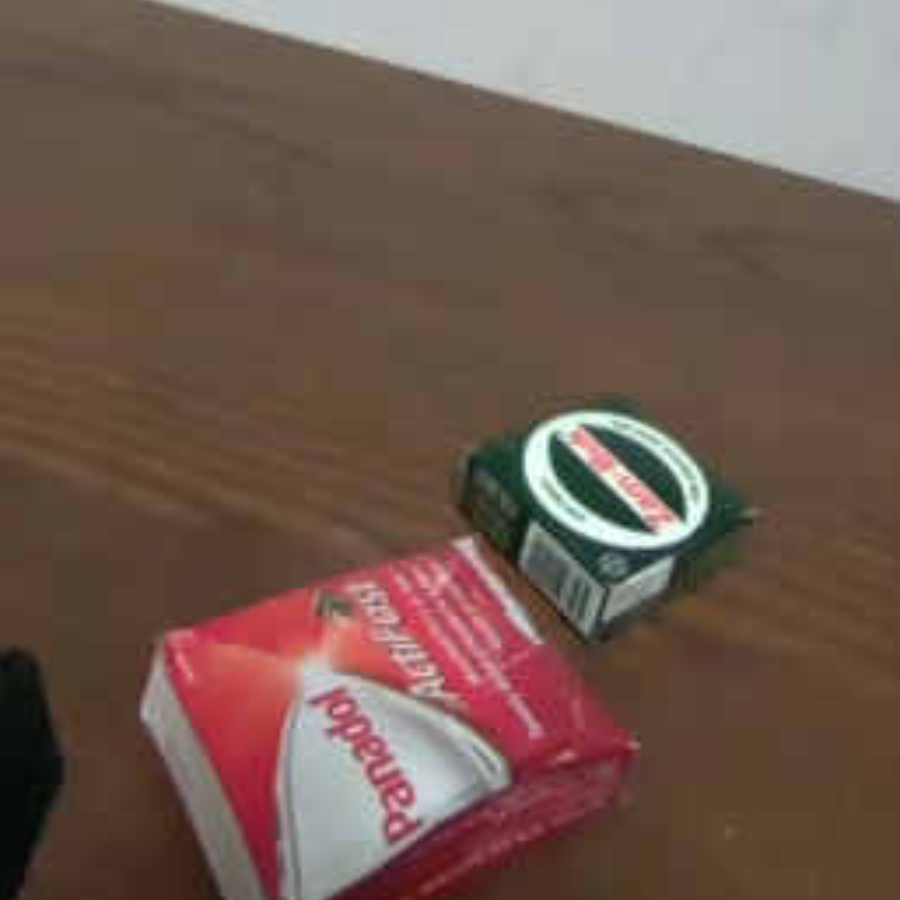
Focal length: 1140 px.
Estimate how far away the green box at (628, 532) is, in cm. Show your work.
True span ~ 6.4 cm
Endpoints: (528, 432), (684, 588)
Span in the image = sqrt((684 - 528)**2 + (588 - 432)**2) = 221 px
Depth = focal length * true span / span in the image = 1140 * 6.4 / 221 = 33.0 cm
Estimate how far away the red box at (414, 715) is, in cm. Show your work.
True span ~ 8.3 cm
Endpoints: (191, 815), (556, 653)
Span in the image = sqrt((556 - 191)**2 + (815 - 653)**2) = 399 px
Depth = focal length * true span / span in the image = 1140 * 8.3 / 399 = 23.7 cm
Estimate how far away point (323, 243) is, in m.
0.450
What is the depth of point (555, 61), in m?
0.588
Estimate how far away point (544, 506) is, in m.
0.318
